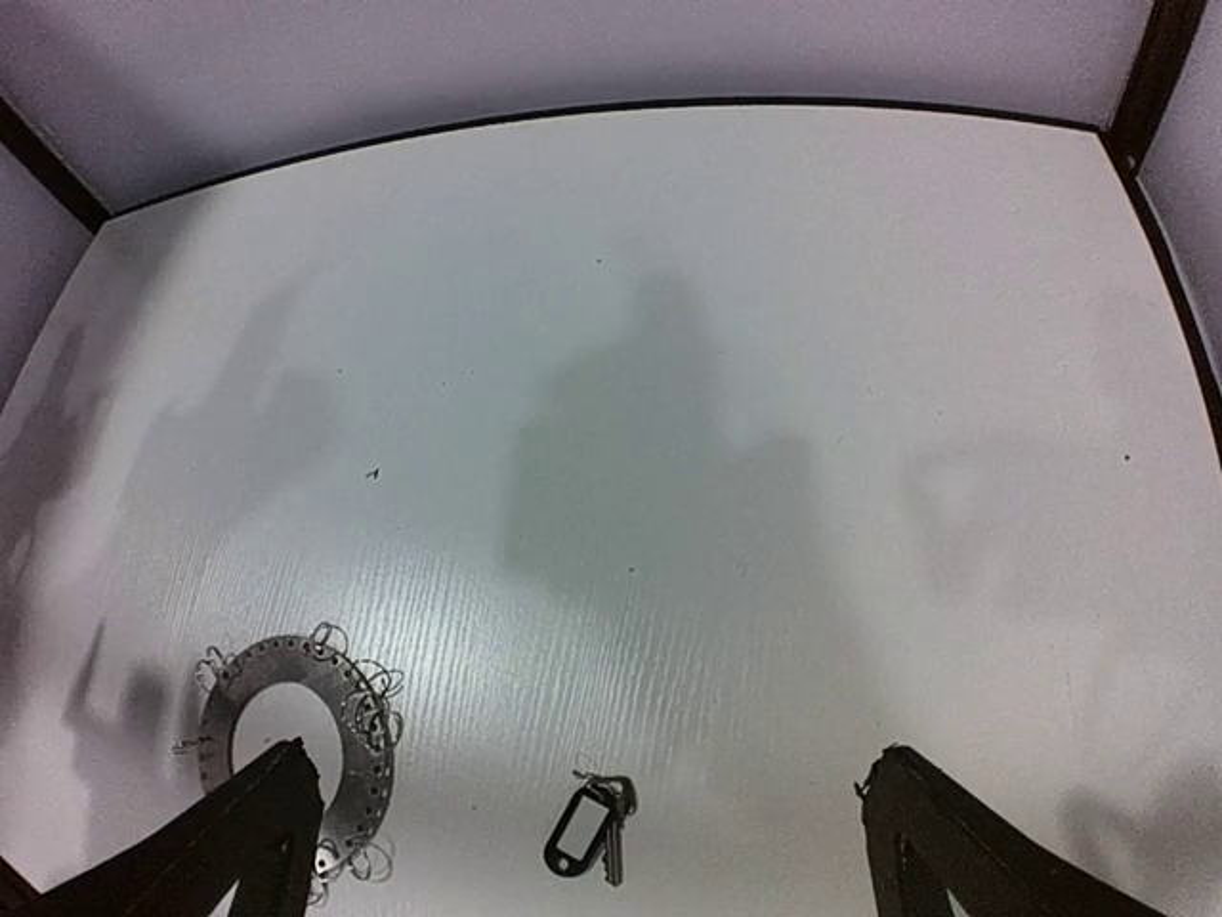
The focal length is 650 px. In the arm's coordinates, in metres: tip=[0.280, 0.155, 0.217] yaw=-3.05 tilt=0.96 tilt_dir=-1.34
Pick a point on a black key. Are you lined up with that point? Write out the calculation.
Black key: pixel (596, 839)
Where the gripper would land if lowered straight down: (686, 786)
Offset right in the image ~ -0.041 m
Offset up in the image ~ -0.024 m
Image right, in the arm's axes = (cos(yaw), sin(yaw)) = (cos(-3.05), sin(-3.05)) = (-0.996, -0.091)
Image up, in the arm's axes = (-sin(yaw), cos(yaw)) = (0.091, -0.996)
Move = offset right * image right + offset up * image up = -0.041 * (-0.996, -0.091) + (-0.024) * (0.091, -0.996) = (0.039, 0.028) m
Target = tip + move = (0.280, 0.155) + (0.039, 0.028) = (0.319, 0.183) m
Length of the move = sqrt(0.039**2 + 0.028**2) = 0.048 m
Lined up (within 0.02 m)? 0.048 >= 0.02, so no
